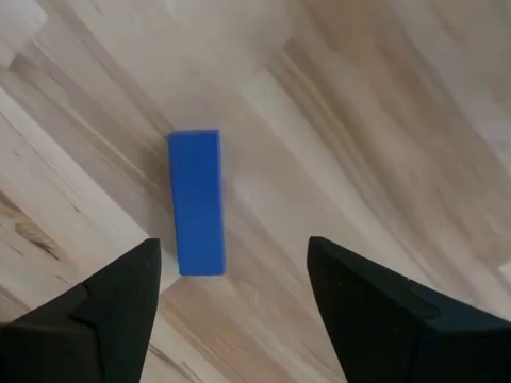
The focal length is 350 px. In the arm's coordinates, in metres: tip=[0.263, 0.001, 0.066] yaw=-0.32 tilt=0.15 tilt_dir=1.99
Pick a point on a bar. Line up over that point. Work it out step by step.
Bar: at (198, 202)
Where the gripper would land: (241, 191)
Gap right in the picture ≈ -0.021 m
Gap up in the picture ≈ -0.004 m
Picture right, in the arm's axes = (cos(yaw), sin(yaw)) = (cos(-0.32), sin(-0.32)) = (0.949, -0.315)
Picture up, in the arm's axes = (-sin(yaw), cos(yaw)) = (0.315, 0.949)
Move = gap right · picture right + gap up · picture up = -0.021 · (0.949, -0.315) + (-0.004) · (0.315, 0.949) = (-0.021, 0.003) m
New position = tip + move = (0.263, 0.001) + (-0.021, 0.003) = (0.242, 0.004) m
Length of the move = √((-0.021)² + 0.003²) = 0.021 m
Lined up to begin with (within 0.02 m)? 0.021 ≥ 0.02, so no
